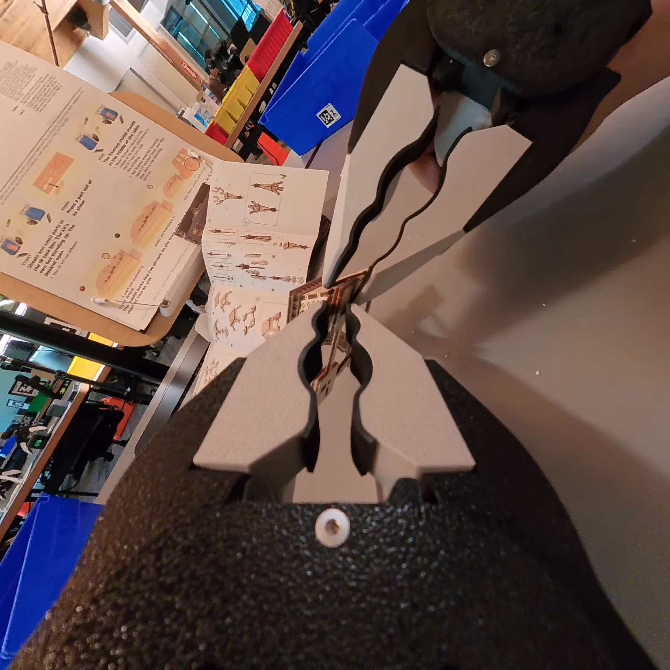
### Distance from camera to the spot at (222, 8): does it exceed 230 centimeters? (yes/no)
Yes.

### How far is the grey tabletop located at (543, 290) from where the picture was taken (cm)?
16.6

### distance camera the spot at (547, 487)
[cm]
6.0

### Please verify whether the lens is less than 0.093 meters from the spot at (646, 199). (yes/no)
No.

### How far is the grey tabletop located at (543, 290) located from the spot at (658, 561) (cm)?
12.6

